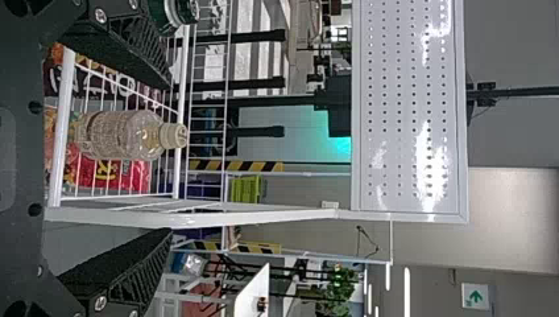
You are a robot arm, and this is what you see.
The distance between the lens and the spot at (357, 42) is 20.9 in.
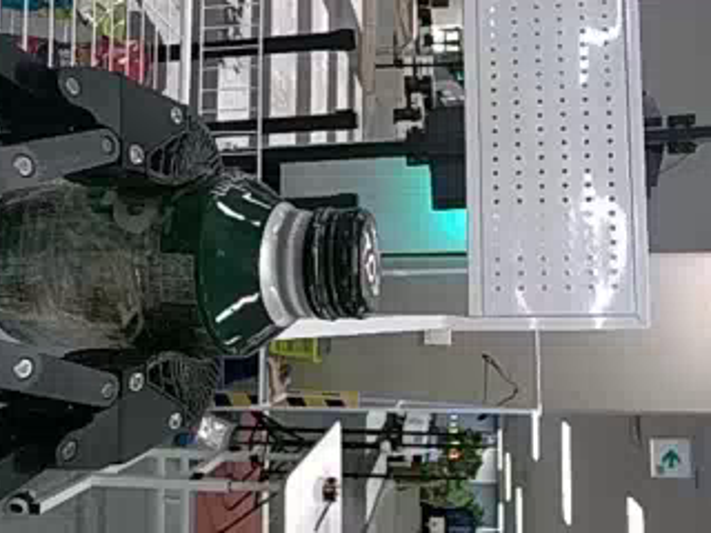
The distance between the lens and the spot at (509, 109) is 20.8 in.
